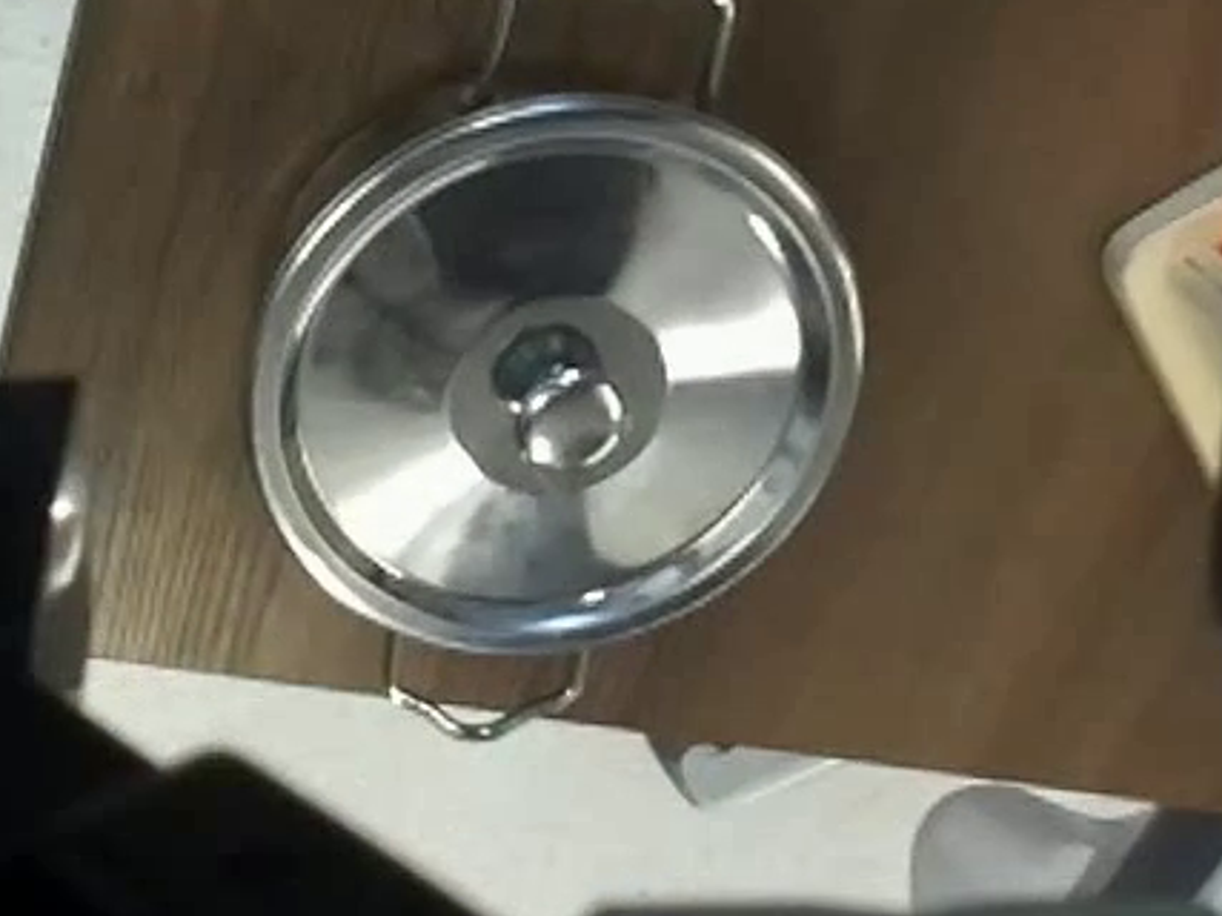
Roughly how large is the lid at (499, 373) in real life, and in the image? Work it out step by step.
Real size ~ 9.3 cm
Opposite edges: (256, 373), (857, 373)
Size in the image = 857 - 256 = 601 px
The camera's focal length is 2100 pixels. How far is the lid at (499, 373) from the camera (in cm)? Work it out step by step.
Depth = focal length * real size / size in the image = 2100 * 9.3 / 601 = 32.5 cm
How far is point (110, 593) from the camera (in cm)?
36.5
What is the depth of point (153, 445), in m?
0.35
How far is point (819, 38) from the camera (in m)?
0.34
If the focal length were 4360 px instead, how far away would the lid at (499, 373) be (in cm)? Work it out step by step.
Depth = focal length * real size / size in the image = 4360 * 9.3 / 601 = 67.5 cm
